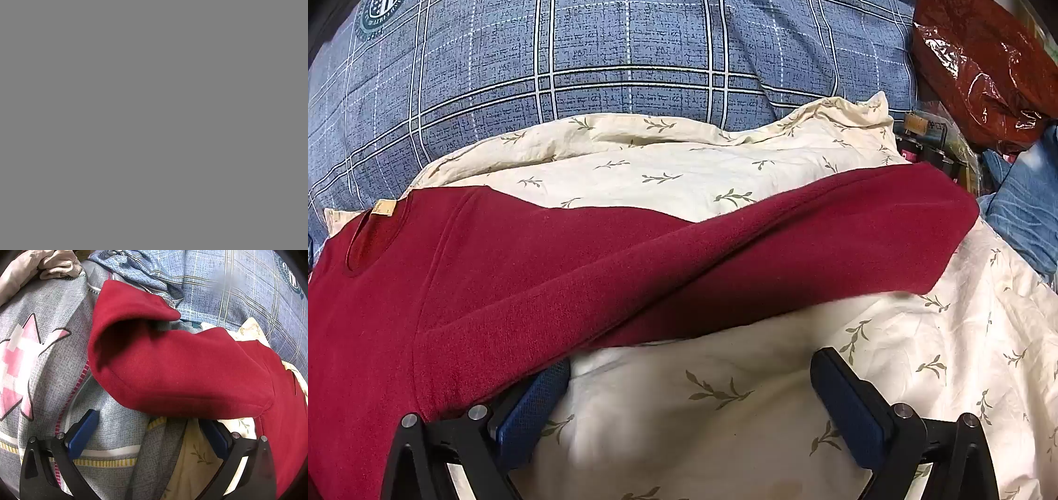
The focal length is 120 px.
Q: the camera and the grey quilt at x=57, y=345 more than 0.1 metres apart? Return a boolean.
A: false
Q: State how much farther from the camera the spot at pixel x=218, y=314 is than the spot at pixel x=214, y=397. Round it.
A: ~0.14 metres
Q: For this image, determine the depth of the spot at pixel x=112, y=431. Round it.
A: ~0.09 metres
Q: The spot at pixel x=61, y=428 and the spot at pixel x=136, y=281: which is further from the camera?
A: the spot at pixel x=136, y=281
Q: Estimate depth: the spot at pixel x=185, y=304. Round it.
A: ~0.23 metres
